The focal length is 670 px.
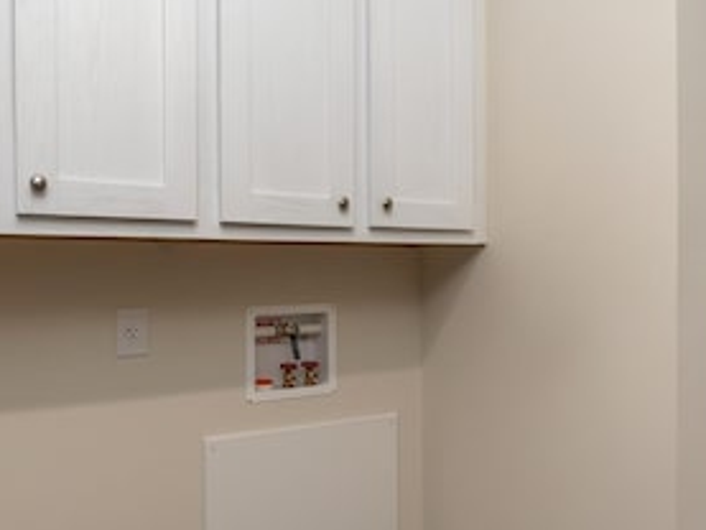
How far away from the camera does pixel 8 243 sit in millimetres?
1495

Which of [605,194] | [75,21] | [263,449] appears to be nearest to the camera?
[75,21]

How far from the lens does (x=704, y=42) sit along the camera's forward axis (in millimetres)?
1406

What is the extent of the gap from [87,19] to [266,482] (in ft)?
3.92

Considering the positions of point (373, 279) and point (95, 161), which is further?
point (373, 279)

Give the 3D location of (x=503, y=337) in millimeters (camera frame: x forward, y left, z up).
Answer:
(1775, -402, -195)

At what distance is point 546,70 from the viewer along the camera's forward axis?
164cm

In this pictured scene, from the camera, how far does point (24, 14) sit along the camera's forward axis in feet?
4.01

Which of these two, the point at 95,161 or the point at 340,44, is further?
the point at 340,44

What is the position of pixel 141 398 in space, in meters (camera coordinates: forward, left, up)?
(1.64, 0.52, -0.33)

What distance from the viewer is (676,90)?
1348 millimetres

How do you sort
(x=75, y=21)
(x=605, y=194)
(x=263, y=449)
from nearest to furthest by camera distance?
1. (x=75, y=21)
2. (x=605, y=194)
3. (x=263, y=449)

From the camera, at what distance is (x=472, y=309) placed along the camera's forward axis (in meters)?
1.88

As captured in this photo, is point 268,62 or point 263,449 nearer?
point 268,62

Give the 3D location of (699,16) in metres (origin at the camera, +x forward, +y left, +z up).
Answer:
(1.40, -0.72, 0.52)

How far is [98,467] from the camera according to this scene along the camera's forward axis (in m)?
1.58

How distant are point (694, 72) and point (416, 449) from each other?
129 cm

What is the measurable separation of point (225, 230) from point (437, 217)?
0.57 metres

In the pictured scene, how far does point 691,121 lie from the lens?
138cm

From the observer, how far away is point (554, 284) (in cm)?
162

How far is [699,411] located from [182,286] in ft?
4.02

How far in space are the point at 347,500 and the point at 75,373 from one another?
33.2 inches

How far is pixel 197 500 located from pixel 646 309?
3.85 ft
